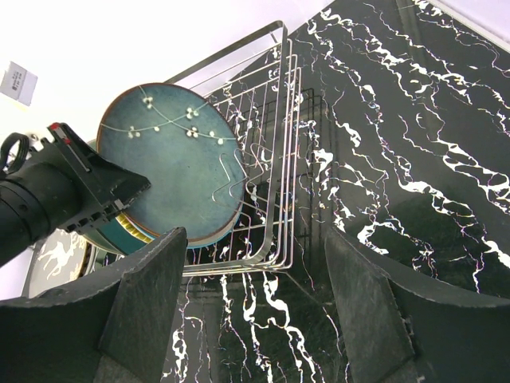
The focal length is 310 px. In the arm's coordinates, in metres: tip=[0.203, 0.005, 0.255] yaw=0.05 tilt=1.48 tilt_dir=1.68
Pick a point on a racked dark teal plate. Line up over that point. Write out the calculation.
Racked dark teal plate: at (160, 131)
Where the gripper would land: (388, 324)
Gap right in the picture ≈ -0.186 m
Gap up in the picture ≈ 0.226 m
Picture right, in the arm's axes = (cos(yaw), sin(yaw)) = (cos(0.05), sin(0.05)) = (0.999, 0.050)
Picture up, in the arm's axes = (-sin(yaw), cos(yaw)) = (-0.050, 0.999)
Move = gap right × picture right + gap up × picture up = -0.186 × (0.999, 0.050) + 0.226 × (-0.050, 0.999) = (-0.197, 0.216) m
Goal = tip + move = (0.203, 0.005) + (-0.197, 0.216) = (0.006, 0.221) m
Length of the move = √((-0.197)² + 0.216²) = 0.292 m
Lined up before moving (within 0.02 m)? 0.292 ≥ 0.02, so no
